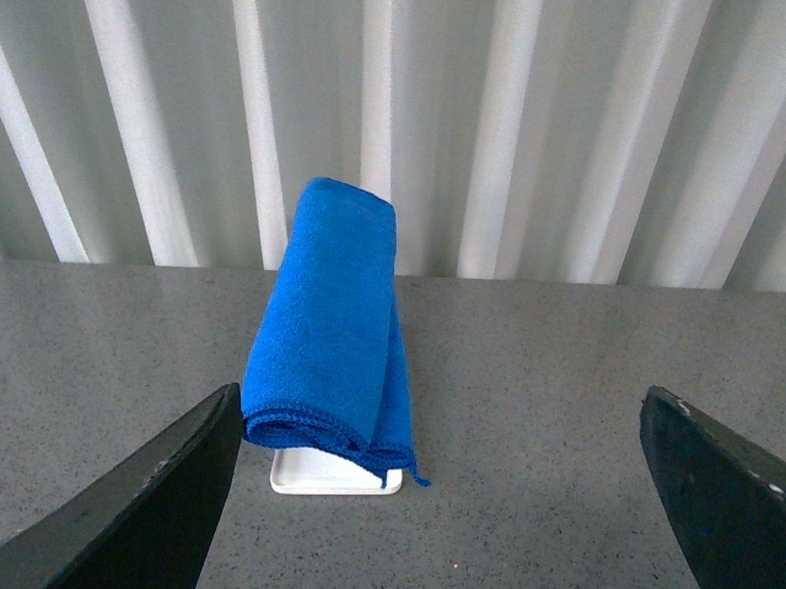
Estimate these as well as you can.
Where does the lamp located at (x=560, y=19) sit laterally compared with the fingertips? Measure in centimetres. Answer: I can't tell, because I don't see any lamp.
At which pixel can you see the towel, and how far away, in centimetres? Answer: (x=326, y=319), 34.7 cm
